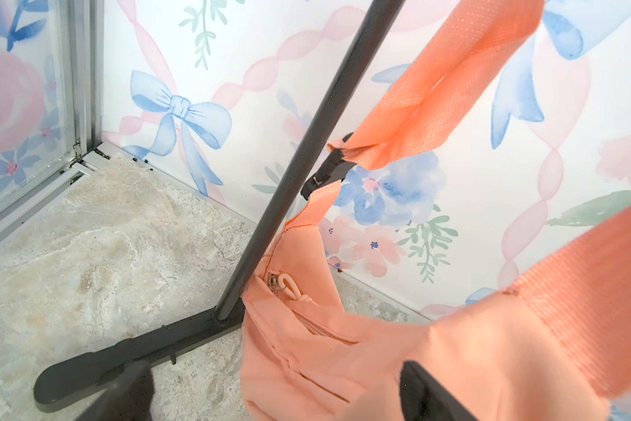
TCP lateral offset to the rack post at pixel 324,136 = 0.027 m to the right
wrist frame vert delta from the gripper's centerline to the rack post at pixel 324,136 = 0.040 m up
